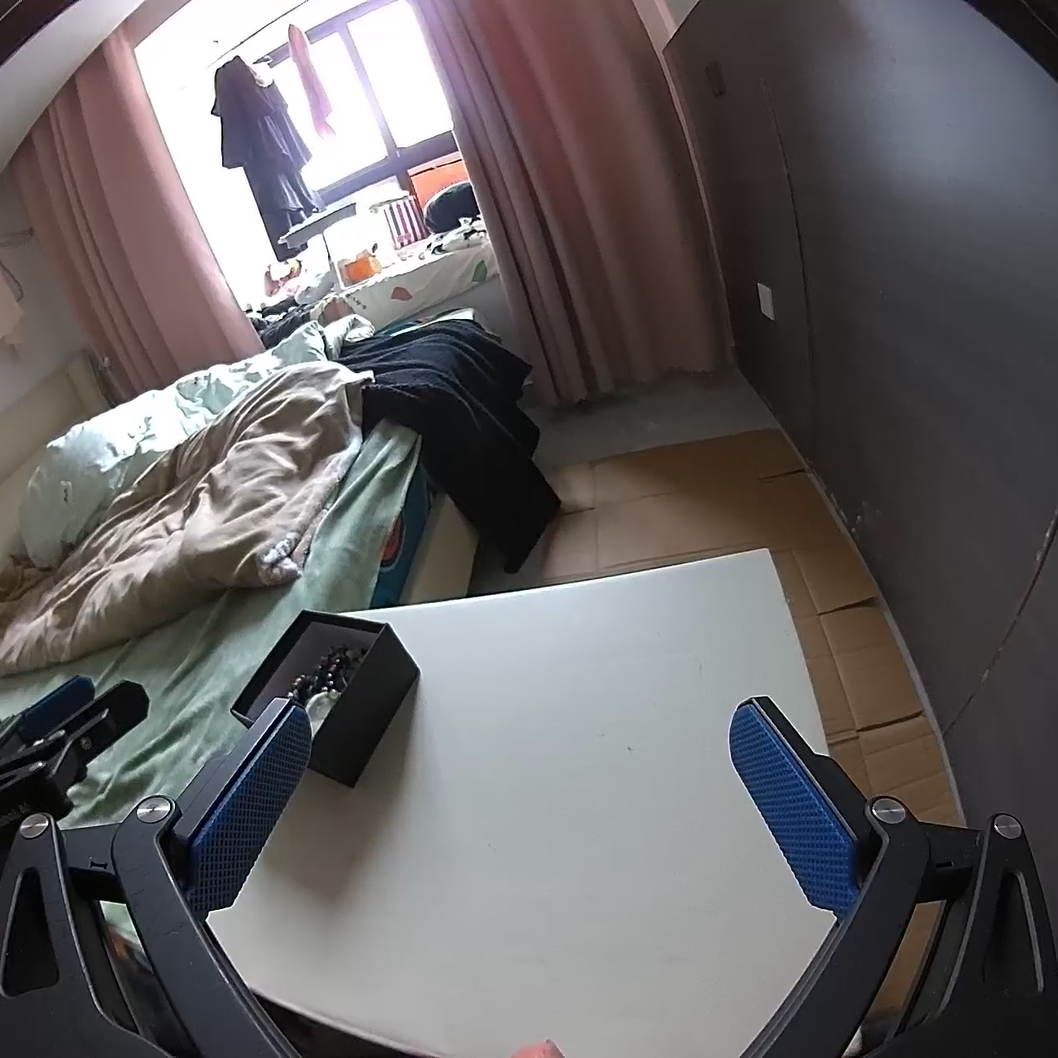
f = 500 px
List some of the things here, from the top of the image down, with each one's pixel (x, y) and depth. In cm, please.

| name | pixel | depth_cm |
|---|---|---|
| black cloth | [452, 382] | 99.1 |
| flattened brown cardboard | [836, 576] | 83.5 |
| flattened brown cardboard | [835, 711] | 65.0 |
| black open box | [344, 741] | 32.0 |
| flattened brown cardboard | [847, 753] | 59.2 |
| flattened brown cardboard | [903, 759] | 54.1 |

